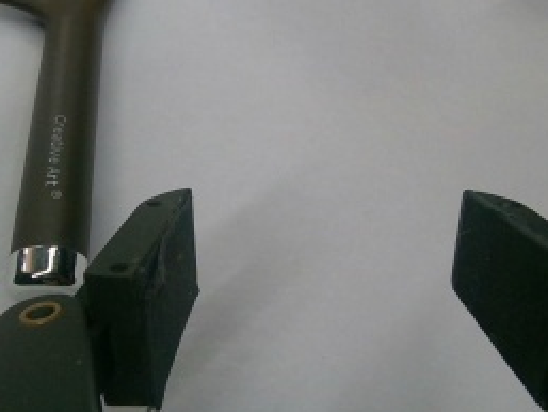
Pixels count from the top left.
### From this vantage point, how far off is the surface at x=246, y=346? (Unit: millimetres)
139

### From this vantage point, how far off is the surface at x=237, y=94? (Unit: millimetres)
186

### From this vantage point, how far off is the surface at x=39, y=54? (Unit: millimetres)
169

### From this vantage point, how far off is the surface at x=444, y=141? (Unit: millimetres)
208

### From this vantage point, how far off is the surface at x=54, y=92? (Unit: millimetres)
142

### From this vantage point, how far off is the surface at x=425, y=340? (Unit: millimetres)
157

